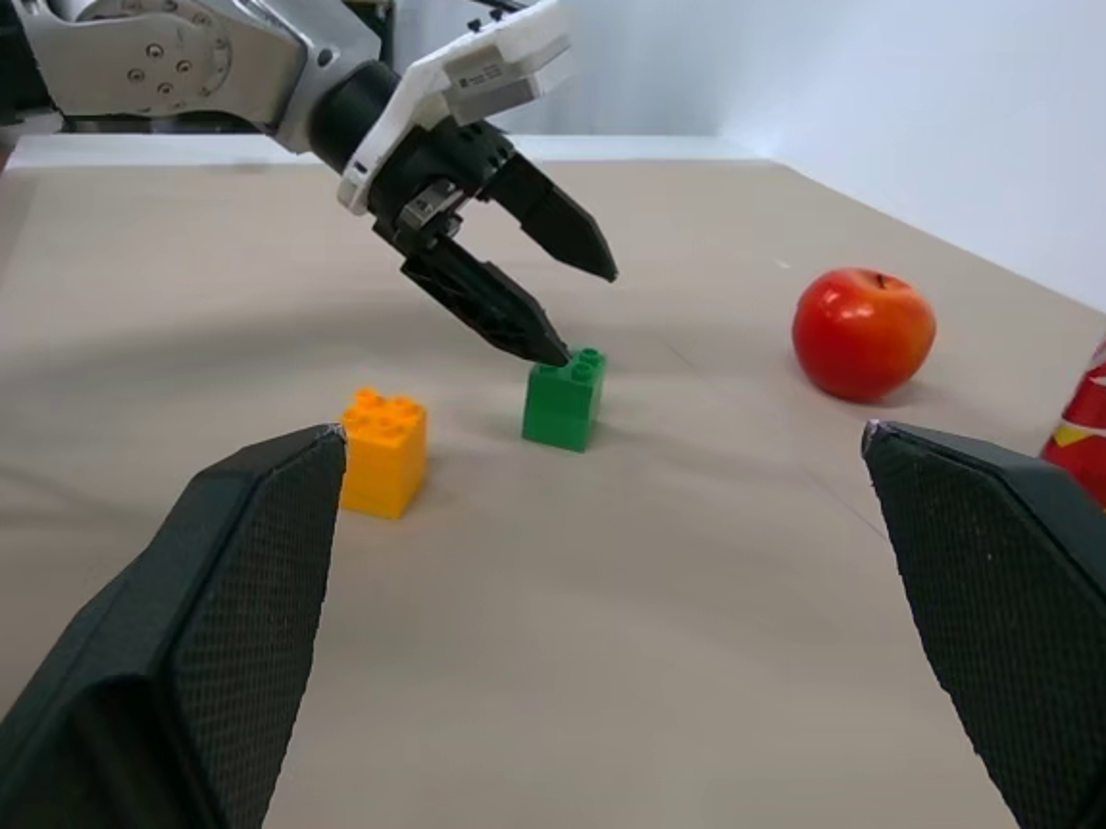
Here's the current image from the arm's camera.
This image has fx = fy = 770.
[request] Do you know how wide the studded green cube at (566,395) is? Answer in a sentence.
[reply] The breadth of the studded green cube at (566,395) is about 3.2 centimeters.
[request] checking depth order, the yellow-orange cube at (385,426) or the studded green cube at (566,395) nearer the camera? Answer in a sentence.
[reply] Between the yellow-orange cube at (385,426) and the studded green cube at (566,395), the lens is nearest to the yellow-orange cube.
